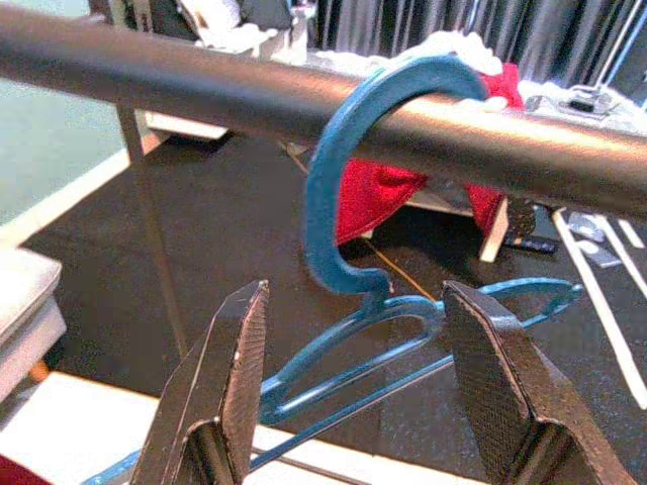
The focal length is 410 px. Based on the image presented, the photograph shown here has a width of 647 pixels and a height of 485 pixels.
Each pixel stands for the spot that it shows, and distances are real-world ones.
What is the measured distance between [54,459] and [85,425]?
2.95 inches

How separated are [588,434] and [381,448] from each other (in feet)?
3.199

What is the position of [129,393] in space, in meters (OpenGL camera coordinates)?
(-0.455, -0.367, -0.965)

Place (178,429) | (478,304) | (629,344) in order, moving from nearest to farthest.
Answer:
(178,429)
(478,304)
(629,344)

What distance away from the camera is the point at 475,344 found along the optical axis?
0.289 feet

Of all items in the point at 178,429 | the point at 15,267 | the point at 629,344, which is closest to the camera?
the point at 178,429

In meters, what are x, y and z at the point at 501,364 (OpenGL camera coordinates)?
(0.033, -0.024, -0.077)

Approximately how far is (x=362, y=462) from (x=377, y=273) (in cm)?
90.5

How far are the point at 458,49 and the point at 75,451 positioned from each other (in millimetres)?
1695

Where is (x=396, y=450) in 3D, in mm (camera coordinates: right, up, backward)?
(166, -481, -927)

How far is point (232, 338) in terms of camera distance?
8.1cm

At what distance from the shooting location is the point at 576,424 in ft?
0.216

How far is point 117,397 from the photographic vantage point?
951 millimetres

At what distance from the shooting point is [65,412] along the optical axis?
2.988ft

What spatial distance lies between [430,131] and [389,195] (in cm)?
111.8

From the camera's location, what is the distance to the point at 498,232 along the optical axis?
145.0cm

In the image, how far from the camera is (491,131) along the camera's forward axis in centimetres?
10.2

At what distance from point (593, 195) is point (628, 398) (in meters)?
1.322

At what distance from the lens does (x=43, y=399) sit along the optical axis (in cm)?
92.9

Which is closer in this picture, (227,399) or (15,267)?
(227,399)

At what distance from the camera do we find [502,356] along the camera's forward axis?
0.255 feet

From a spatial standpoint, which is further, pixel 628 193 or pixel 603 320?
pixel 603 320
